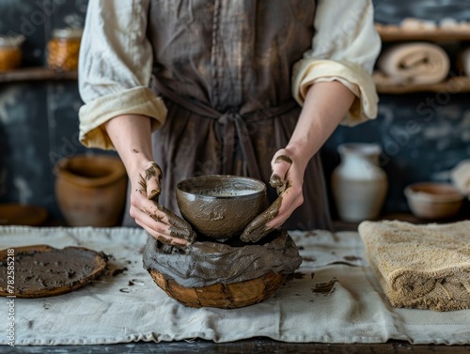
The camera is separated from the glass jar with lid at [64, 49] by 8.9 feet.
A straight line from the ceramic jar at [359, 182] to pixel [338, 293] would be 4.3 feet long.
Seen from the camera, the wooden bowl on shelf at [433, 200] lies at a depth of 9.1 feet.
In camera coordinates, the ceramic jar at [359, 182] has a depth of 9.1 feet.
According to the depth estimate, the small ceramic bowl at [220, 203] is 4.7 feet from the camera.
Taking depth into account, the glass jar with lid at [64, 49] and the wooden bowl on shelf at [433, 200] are 3.7 feet apart.
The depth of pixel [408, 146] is 9.6 feet.
